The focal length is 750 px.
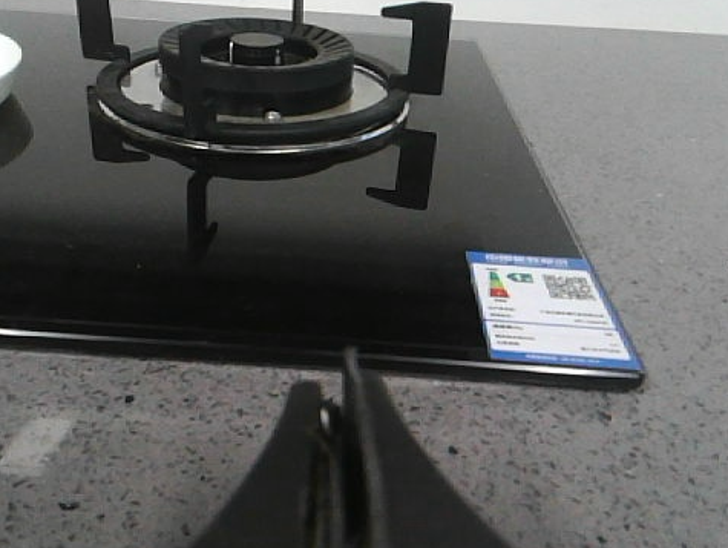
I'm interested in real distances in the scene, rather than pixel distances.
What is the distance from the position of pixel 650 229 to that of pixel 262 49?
0.219 metres

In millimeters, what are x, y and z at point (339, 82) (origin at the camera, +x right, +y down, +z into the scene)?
(-13, -104, 406)

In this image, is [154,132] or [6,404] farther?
[154,132]

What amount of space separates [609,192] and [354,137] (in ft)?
0.417

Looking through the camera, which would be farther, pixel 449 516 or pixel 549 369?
pixel 549 369

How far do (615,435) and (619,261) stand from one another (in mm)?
107

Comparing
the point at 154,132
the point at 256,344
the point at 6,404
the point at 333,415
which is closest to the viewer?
the point at 333,415

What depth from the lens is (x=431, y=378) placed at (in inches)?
9.27

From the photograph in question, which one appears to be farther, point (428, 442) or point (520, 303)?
point (520, 303)

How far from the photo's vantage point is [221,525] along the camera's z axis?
2.98 inches

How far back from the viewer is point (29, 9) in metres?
0.605

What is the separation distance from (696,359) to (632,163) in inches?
6.87

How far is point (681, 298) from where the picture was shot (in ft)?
0.959

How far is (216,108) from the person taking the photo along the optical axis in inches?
15.04

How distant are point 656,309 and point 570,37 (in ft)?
1.405

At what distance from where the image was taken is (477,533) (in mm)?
75

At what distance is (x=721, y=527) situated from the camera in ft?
0.654

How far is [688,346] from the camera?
26.6cm

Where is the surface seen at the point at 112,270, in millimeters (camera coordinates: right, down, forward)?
(-89, -1, 264)

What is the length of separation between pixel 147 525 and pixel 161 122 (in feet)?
0.761

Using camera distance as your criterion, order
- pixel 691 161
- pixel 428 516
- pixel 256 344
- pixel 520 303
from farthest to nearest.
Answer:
pixel 691 161 → pixel 520 303 → pixel 256 344 → pixel 428 516

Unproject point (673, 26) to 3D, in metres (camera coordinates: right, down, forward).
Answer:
(0.281, -0.225, 0.696)

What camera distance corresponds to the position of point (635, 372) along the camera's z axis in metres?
0.240
